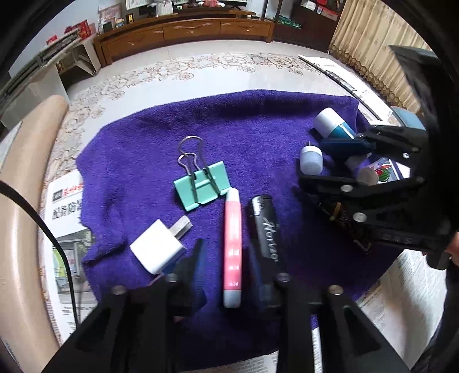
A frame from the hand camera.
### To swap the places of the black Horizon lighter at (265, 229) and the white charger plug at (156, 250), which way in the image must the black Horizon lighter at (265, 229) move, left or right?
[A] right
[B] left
B

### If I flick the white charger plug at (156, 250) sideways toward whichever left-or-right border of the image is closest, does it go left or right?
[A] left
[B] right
A

